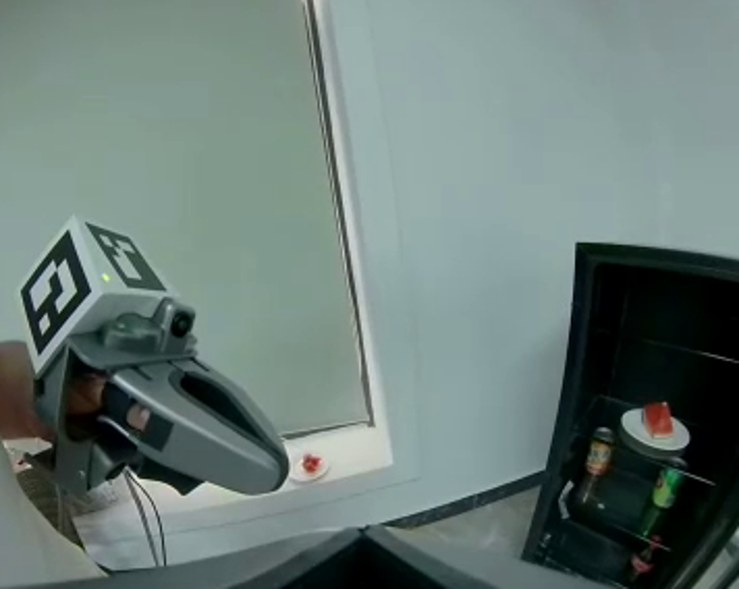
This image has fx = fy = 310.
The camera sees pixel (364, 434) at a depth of 1091 mm.
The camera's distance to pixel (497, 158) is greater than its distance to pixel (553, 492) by 303 mm.
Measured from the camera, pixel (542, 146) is 899 mm away.
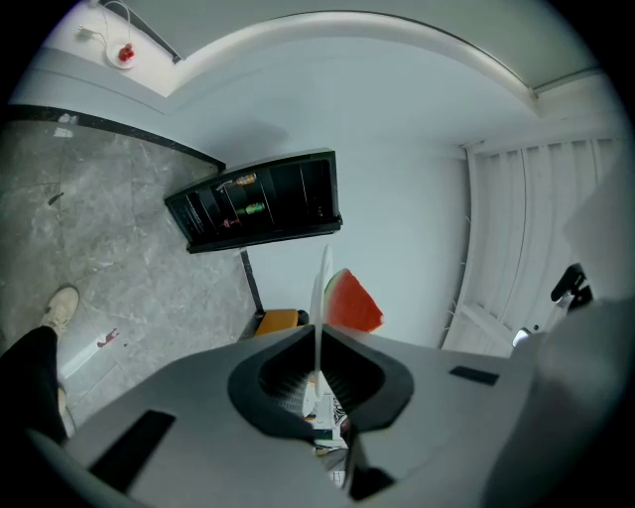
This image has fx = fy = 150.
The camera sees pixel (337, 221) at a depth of 824 mm.
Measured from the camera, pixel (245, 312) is 1517 mm away.
